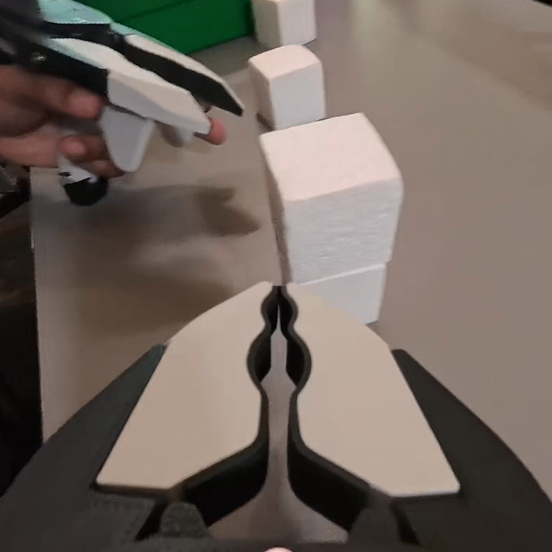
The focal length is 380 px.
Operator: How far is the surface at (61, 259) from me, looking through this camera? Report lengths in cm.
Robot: Roughly 28.7 centimeters from the viewpoint.
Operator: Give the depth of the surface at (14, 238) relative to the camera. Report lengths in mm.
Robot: Estimated at 1418 millimeters.
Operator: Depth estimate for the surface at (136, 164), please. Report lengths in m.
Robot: 0.249 meters, roughly.
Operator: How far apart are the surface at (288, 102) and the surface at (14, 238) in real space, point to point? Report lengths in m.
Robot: I get 1.442 meters.
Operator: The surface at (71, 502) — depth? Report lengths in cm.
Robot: It's 5.9 centimeters away.
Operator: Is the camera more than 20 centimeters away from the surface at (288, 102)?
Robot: yes
